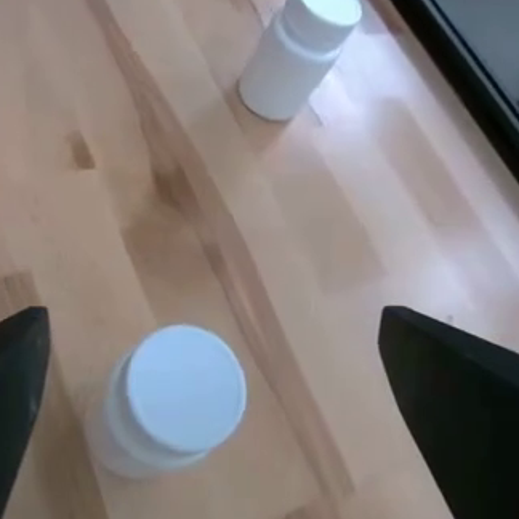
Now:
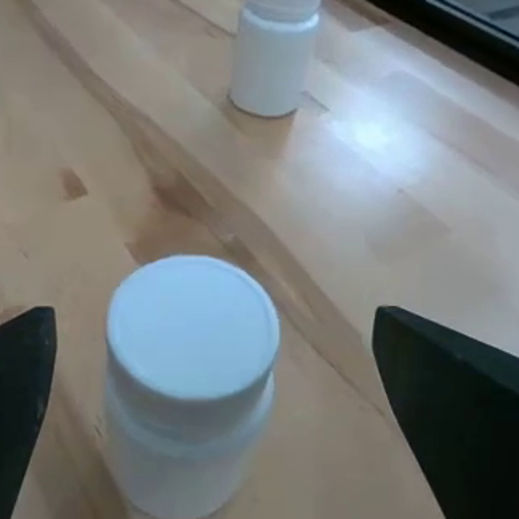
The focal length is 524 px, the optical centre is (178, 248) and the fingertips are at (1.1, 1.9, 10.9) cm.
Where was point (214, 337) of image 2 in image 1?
[200, 403]
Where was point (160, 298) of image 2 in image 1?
[169, 364]
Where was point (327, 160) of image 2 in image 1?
[306, 177]
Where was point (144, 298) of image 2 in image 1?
[154, 356]
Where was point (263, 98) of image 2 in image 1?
[268, 103]
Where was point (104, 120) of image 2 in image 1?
[118, 84]
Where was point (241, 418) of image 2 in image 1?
[197, 455]
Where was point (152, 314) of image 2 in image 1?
[162, 377]
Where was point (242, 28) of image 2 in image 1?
[271, 37]
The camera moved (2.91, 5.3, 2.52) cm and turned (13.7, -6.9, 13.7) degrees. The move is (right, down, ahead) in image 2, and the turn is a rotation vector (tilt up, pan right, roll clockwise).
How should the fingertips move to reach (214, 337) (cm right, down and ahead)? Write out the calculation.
Same point in image 1: (200, 403)
Lens distortion: small
Without the rotation = (200, 403) rotated by (-13.7, 6.9, -13.7) degrees = (327, 536)
Parallax in y = 536 - 337 = 199 px
Pixels from centre = 536 - 248 = 288 px
Depth = (focal length * move down - pixels from centre * move ahead) / parallax = (524 * 5.3 - 288 * 2.52) / 199 = (2777.2 - 725.76) / 199 = 2051.44 / 199 = 10.3 cm
Right of the camera = (x - centre x) * depth / focal length = (214 - 178) * 10.3 / 524 = 0.7 cm
Down from the camera = (y - centre y) * depth / focal length = (337 - 248) * 10.3 / 524 = 1.7 cm
Offset = (right, down, depth) - fingertips = (0.7, 1.7, 10.3) - (1.1, 1.9, 10.9) = (-0.4, -0.2, -0.6) cm
Is that point where the fingertips would close? yes
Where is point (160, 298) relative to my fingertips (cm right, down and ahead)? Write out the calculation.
Same point in image 1: (169, 364)
Lens distortion: small
Without the rotation = (169, 364) rotated by (-13.7, 6.9, -13.7) degrees = (280, 497)
Parallax in y = 497 - 298 = 199 px
Pixels from centre = 497 - 248 = 249 px
Depth = (focal length * move down - pixels from centre * move ahead) / parallax = (524 * 5.3 - 249 * 2.52) / 199 = (2777.2 - 627.48) / 199 = 2149.72 / 199 = 10.8 cm
Right of the camera = (x - centre x) * depth / focal length = (160 - 178) * 10.8 / 524 = -0.4 cm
Down from the camera = (y - centre y) * depth / focal length = (298 - 248) * 10.8 / 524 = 1.0 cm
Offset = (right, down, depth) - fingertips = (-0.4, 1.0, 10.8) - (1.1, 1.9, 10.9) = (-1.5, -0.9, -0.1) cm
Is that point where the fingertips would close? yes
